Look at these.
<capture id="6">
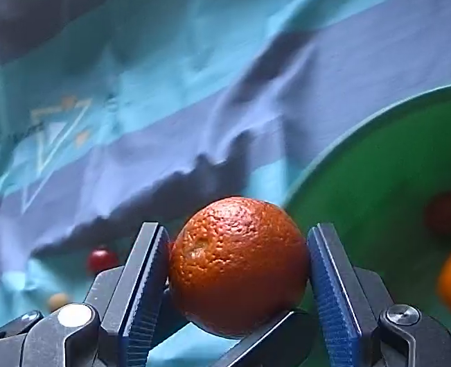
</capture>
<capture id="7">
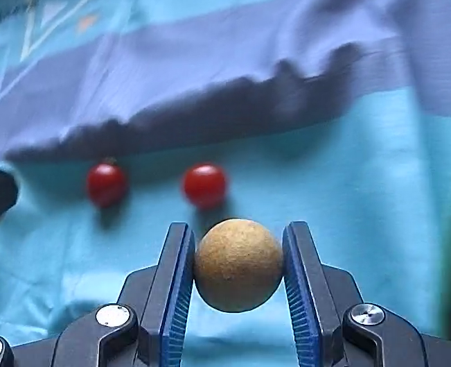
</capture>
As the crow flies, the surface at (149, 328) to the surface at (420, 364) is 5.2 centimetres.
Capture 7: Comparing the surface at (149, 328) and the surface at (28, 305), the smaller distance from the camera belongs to the surface at (149, 328).
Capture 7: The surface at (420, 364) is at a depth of 6.7 centimetres.
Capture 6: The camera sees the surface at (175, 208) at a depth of 36.1 centimetres.
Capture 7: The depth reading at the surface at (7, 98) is 41.1 centimetres.
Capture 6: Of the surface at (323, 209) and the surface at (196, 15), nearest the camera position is the surface at (323, 209).
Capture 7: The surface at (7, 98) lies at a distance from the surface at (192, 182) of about 28.3 centimetres.
